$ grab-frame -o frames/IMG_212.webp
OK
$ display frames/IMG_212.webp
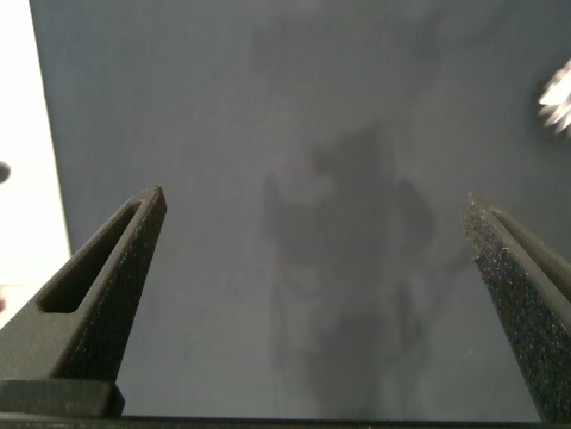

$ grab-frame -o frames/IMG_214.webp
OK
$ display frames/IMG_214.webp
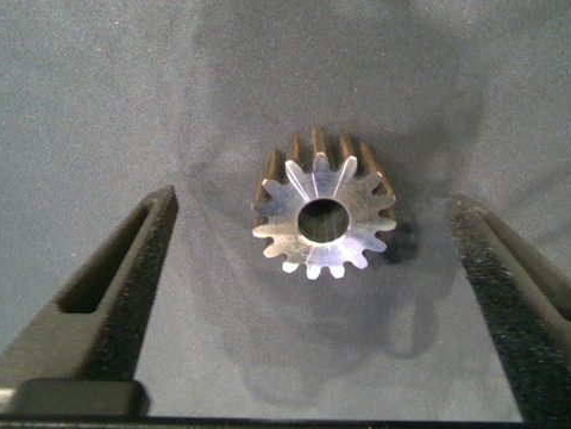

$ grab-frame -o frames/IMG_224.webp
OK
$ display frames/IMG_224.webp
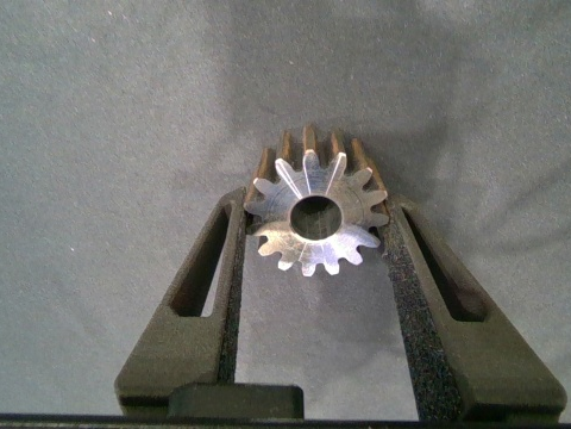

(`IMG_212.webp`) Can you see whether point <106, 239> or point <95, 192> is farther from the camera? point <95, 192>
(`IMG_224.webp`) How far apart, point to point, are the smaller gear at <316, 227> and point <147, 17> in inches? approx. 3 inches
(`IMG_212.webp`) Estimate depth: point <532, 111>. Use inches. approx. 11 inches
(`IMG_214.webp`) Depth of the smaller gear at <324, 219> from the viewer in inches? approx. 5 inches
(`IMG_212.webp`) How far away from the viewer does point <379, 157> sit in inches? approx. 12 inches
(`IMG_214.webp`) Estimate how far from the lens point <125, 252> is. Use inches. approx. 4 inches
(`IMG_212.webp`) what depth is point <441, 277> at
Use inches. approx. 12 inches
